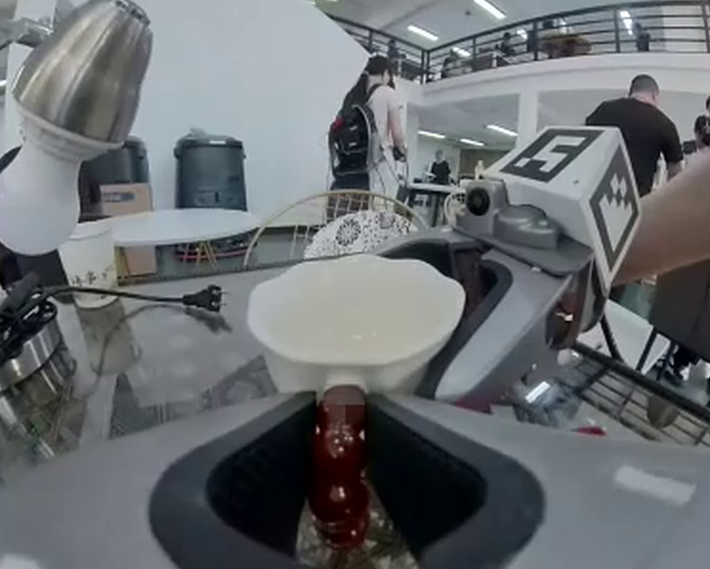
Give me the depth of the spot at <542, 419>. Give it in feet. About 0.6 feet
What is the depth value of the spot at <178, 121>? Give it in feet. About 7.0 feet
Work out how far the spot at <304, 165> is from the camera's viewpoint. Give it in feet. About 9.8 feet
The spot at <167, 203> or the spot at <575, 52>: which one is nearer the camera? The spot at <167, 203>
What's the depth of the spot at <241, 146> in this frame? Give it in feet. About 7.2 feet
How far is the spot at <176, 348> from me, looking through this camera? Give it in feet. About 0.8 feet
